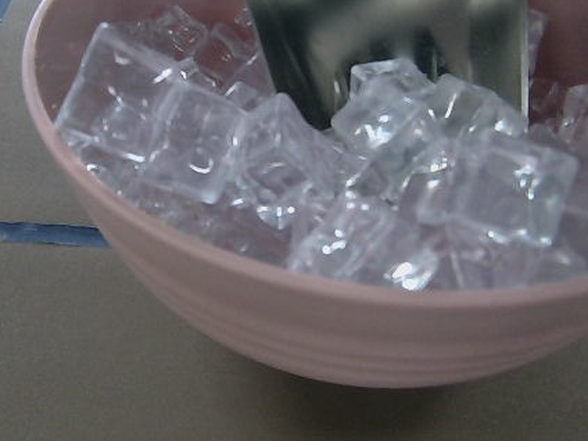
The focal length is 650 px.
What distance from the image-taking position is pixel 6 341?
0.231 metres

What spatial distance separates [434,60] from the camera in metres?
0.213

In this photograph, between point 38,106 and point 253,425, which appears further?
point 253,425

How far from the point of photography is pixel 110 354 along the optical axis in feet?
0.756

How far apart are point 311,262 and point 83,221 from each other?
0.427 feet

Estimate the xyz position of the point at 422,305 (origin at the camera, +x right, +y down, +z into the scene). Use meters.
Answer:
(0.024, 0.016, 0.125)

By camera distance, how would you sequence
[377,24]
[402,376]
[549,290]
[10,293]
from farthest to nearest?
[10,293]
[377,24]
[402,376]
[549,290]

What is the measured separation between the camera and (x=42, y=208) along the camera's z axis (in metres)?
0.265

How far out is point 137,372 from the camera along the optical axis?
22.7 centimetres

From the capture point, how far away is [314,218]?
17.7cm

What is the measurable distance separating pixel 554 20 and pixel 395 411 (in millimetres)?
153

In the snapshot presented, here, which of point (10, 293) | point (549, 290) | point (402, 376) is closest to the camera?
point (549, 290)

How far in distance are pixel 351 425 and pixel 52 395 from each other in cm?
10.4

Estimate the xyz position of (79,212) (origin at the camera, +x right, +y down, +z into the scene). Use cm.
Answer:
(-8.9, -0.3, 26.4)

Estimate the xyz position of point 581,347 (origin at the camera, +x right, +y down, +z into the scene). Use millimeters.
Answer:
(104, 46, 240)

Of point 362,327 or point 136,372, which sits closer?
point 362,327

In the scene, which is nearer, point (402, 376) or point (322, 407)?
point (402, 376)

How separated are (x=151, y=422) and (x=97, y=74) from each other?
0.382 feet

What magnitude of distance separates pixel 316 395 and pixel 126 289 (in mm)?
82

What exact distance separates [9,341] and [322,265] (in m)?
0.133

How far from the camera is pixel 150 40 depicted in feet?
0.715

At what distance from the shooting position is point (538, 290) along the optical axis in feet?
0.420

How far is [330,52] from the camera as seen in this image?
0.212 metres
